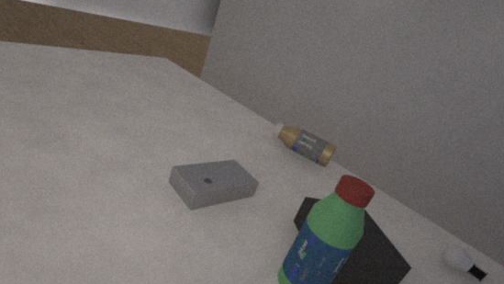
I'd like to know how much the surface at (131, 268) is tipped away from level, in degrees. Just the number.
0

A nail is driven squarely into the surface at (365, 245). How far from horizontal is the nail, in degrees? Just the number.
90

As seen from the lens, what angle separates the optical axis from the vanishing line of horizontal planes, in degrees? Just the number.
23

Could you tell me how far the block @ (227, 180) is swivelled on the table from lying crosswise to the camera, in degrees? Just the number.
41

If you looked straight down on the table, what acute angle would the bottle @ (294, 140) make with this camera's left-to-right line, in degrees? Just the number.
28

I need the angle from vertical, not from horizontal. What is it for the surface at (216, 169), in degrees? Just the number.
90

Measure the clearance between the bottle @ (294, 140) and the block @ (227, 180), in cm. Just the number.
18

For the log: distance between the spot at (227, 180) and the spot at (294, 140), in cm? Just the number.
24

